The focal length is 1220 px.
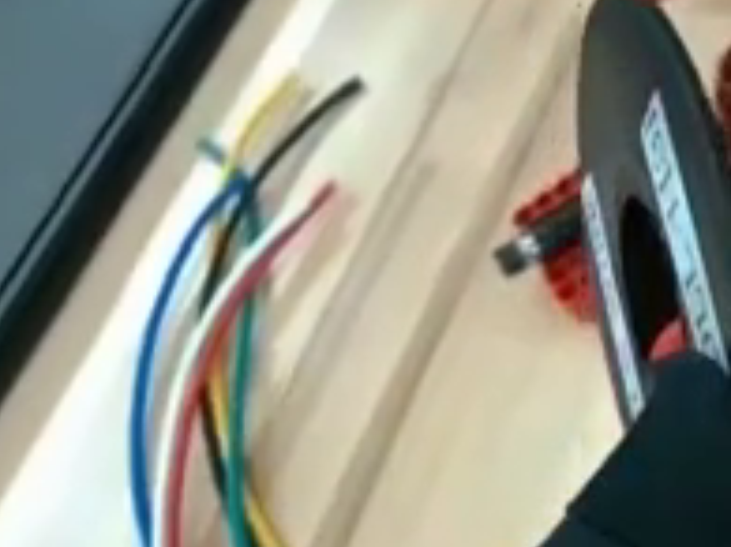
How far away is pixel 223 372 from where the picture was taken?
1.494ft

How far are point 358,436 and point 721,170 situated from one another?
0.310 m

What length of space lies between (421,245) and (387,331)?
3.4 cm

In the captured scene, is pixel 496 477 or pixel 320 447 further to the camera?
pixel 320 447

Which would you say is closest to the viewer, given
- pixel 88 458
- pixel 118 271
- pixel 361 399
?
pixel 361 399

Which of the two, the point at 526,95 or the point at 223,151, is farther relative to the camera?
the point at 223,151

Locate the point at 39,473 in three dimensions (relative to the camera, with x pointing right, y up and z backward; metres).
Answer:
(-0.118, -0.074, -0.491)

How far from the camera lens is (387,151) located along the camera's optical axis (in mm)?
472

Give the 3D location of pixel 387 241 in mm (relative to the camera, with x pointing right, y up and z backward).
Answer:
(9, 12, -446)

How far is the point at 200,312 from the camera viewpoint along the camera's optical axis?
18.65 inches

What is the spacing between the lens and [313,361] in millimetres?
437

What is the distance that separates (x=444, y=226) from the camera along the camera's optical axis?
0.434 meters

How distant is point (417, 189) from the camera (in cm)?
45.0

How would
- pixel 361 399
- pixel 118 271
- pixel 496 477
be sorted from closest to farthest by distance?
pixel 496 477 → pixel 361 399 → pixel 118 271

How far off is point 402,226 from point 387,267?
0.058ft

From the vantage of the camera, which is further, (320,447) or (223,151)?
(223,151)

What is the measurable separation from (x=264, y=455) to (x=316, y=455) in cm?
2.3

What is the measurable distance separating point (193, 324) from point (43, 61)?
2.256m

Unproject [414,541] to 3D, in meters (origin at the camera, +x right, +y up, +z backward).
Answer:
(0.016, -0.080, -0.372)

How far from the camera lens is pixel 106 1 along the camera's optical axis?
8.521 feet

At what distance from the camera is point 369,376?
417 millimetres

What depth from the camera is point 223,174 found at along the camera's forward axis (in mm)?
517

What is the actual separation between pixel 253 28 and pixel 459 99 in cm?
14.2
